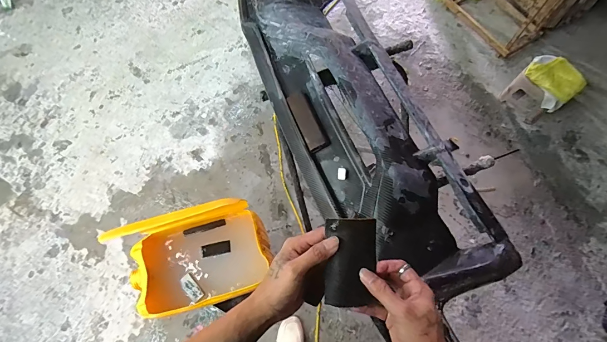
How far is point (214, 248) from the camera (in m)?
1.01
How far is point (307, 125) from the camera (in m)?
0.72
